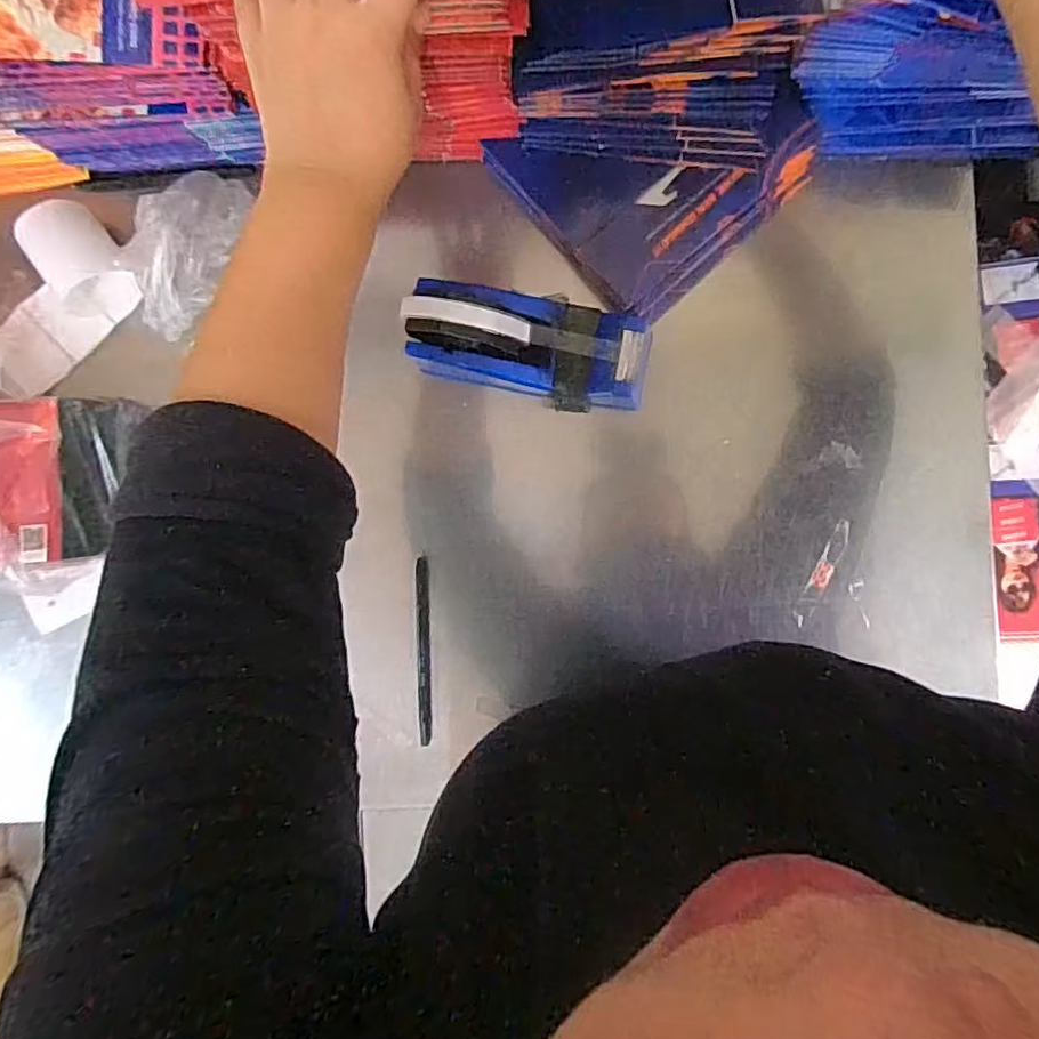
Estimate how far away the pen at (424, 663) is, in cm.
48.8
